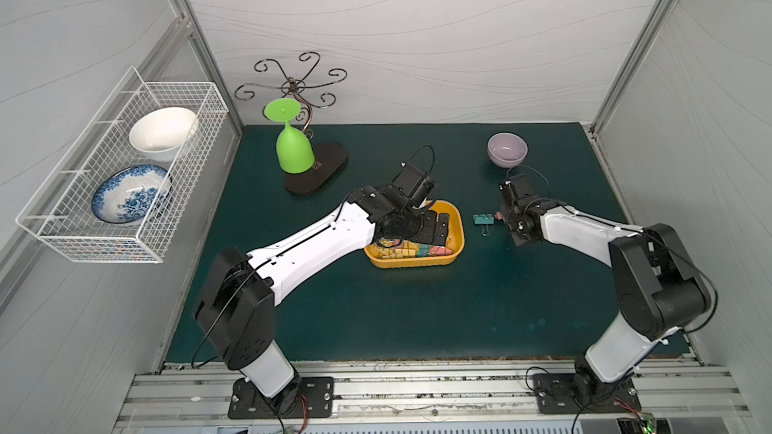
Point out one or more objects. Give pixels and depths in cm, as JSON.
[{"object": "blue patterned plate", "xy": [126, 194], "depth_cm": 65.9}, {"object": "aluminium base rail", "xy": [330, 391], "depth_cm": 74.9}, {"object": "white wire basket", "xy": [130, 180], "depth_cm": 65.8}, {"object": "green plastic wine glass", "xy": [295, 154], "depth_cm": 87.0}, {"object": "purple ceramic bowl", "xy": [506, 149], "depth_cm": 114.7}, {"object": "black metal cup stand", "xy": [329, 157], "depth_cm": 113.9}]
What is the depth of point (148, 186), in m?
0.671
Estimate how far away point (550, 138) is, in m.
1.176
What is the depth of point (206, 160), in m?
0.734
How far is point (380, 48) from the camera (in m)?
1.051
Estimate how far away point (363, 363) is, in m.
0.806
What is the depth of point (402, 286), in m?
0.909
